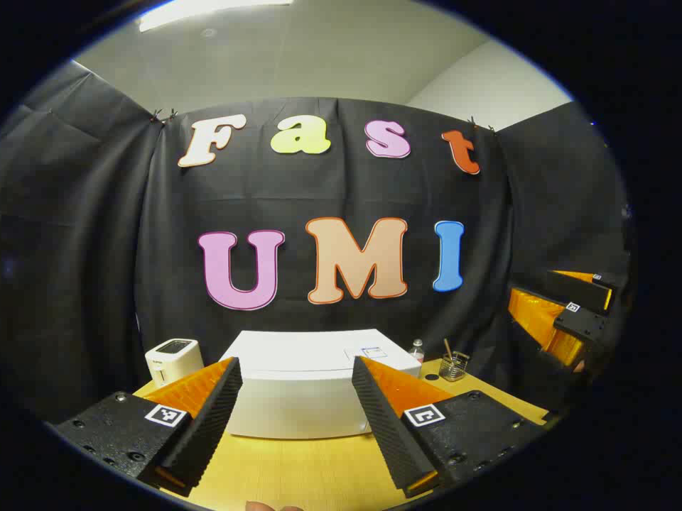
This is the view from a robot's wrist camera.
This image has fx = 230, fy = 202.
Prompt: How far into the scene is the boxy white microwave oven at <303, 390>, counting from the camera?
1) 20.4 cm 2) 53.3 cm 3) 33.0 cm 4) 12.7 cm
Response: 3

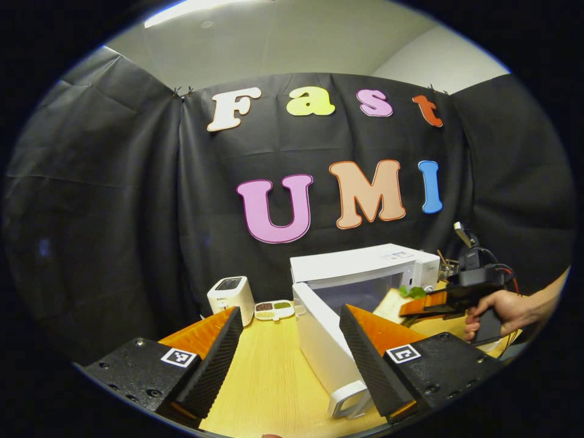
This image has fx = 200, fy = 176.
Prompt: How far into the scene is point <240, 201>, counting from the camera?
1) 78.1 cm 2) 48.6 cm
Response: 1

